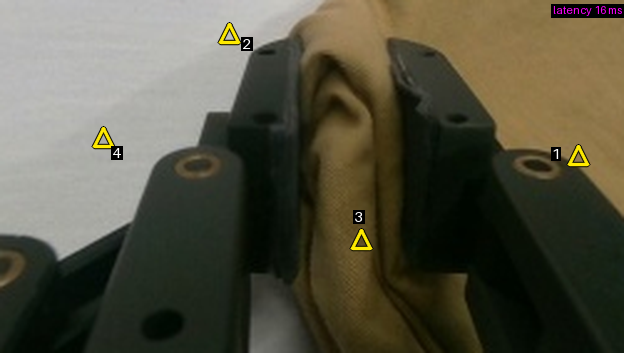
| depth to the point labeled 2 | 11.2 cm. |
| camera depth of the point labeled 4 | 9.7 cm. |
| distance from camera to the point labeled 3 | 8.0 cm. |
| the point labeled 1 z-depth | 10.1 cm. |
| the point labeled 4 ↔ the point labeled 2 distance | 3.4 cm. |
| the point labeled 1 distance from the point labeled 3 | 4.9 cm. |
